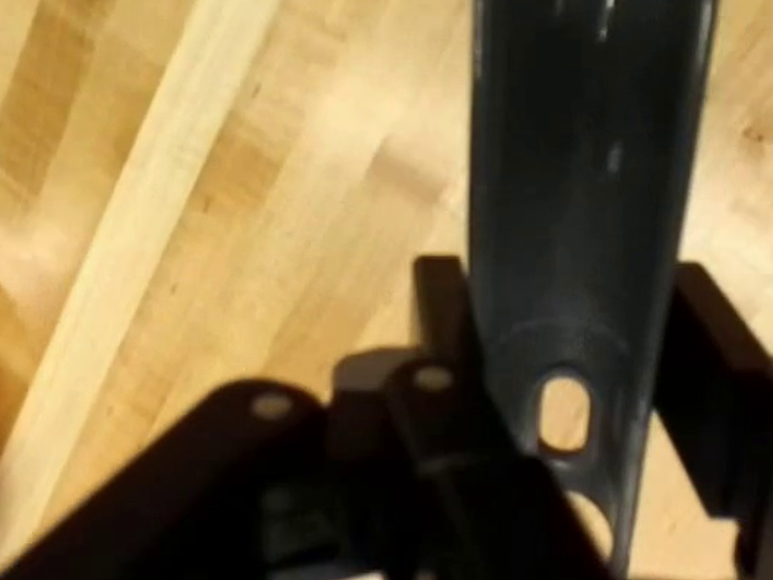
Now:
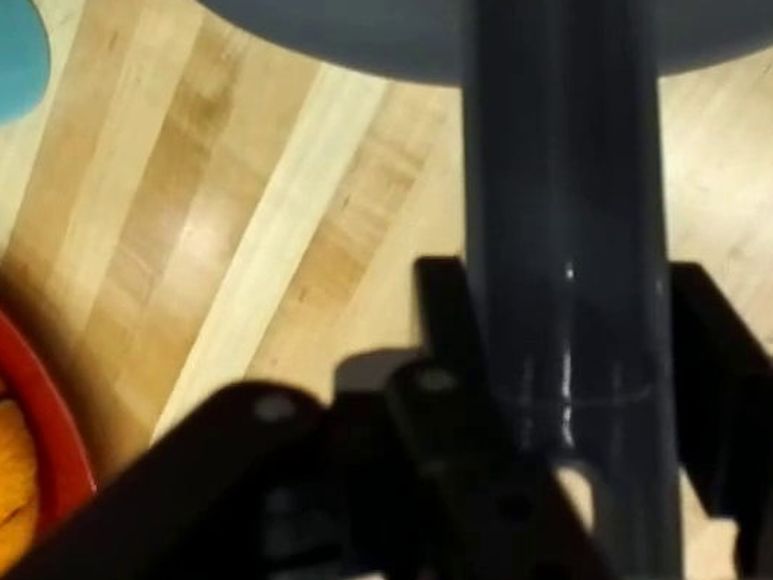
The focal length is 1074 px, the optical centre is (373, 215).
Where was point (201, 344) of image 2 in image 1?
[86, 275]
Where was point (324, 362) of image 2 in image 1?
[234, 280]
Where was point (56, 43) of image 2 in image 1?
out of view
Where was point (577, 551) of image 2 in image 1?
on the gripper
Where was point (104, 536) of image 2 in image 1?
on the gripper
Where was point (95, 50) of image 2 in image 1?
out of view
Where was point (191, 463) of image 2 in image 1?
on the gripper
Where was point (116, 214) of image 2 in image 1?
out of view
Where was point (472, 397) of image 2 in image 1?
on the gripper
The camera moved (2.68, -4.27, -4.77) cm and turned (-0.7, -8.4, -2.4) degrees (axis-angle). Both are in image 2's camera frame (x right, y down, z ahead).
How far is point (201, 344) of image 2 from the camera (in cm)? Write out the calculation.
Same point in image 1: (86, 275)
Lens distortion: small
With the camera's turn undone = (86, 275) rotated by (0.7, 8.4, 2.4) degrees = (248, 252)
Parallax in y = 252 - 344 = -92 px
Pixels from centre = 252 - 215 = 37 px
Depth = (focal length · move down - pixels from centre · move ahead) / parallax = (1074 · (-4.27) - 37 · (-4.77)) / (-92) = (-4585.98 - (-176.49)) / (-92) = -4409.49 / (-92) = 47.9 cm
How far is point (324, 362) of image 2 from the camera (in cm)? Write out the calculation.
Same point in image 1: (234, 280)
Lens distortion: small
With the camera's turn undone = (234, 280) rotated by (0.7, 8.4, 2.4) degrees = (390, 264)
Parallax in y = 264 - 362 = -98 px
Pixels from centre = 264 - 215 = 49 px
Depth = (focal length · move down - pixels from centre · move ahead) / parallax = (1074 · (-4.27) - 49 · (-4.77)) / (-98) = (-4585.98 - (-233.73)) / (-98) = -4352.25 / (-98) = 44.4 cm
